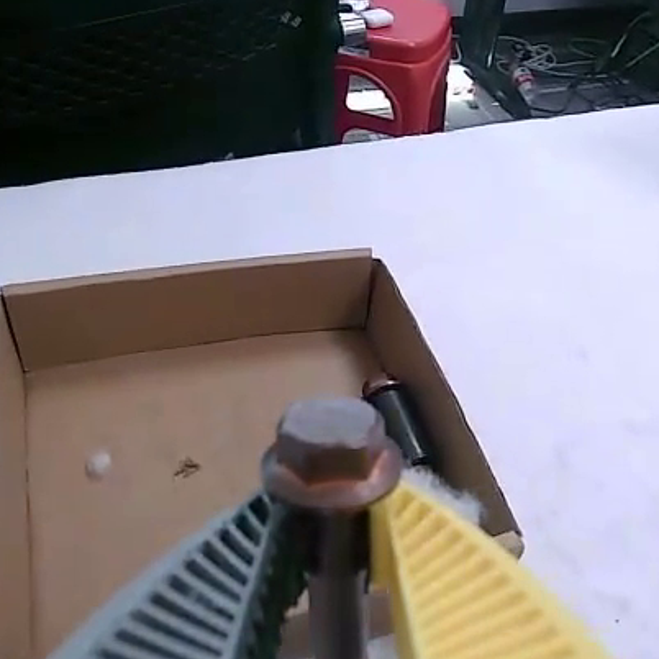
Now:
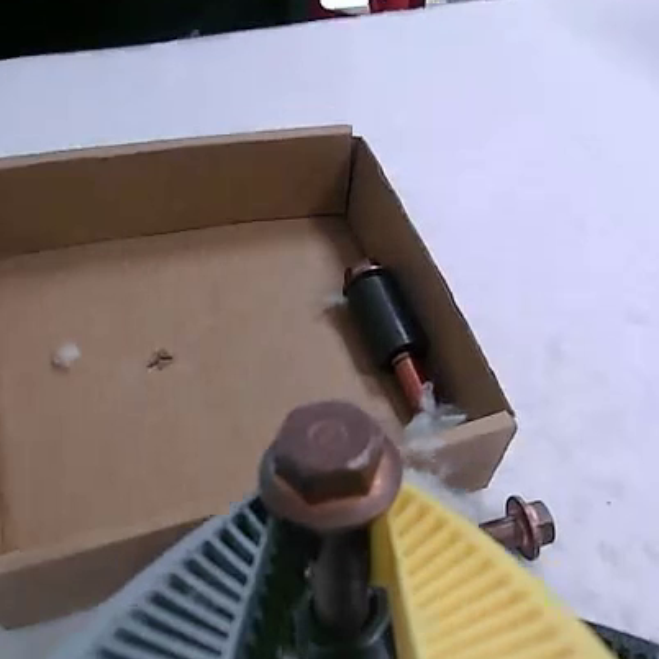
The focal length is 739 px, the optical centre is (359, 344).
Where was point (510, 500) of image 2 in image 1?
out of view
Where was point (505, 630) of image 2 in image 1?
on the gripper
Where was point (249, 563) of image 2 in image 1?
on the gripper
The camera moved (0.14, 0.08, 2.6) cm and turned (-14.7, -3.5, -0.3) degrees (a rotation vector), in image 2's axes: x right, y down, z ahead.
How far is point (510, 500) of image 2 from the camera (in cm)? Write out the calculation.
In image 1: out of view, so can't triangulate
Estimated depth ~ 25.9 cm
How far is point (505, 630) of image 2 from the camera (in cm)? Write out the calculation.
In image 1: it moves with the camera, so can't triangulate
Estimated depth ~ 9.5 cm
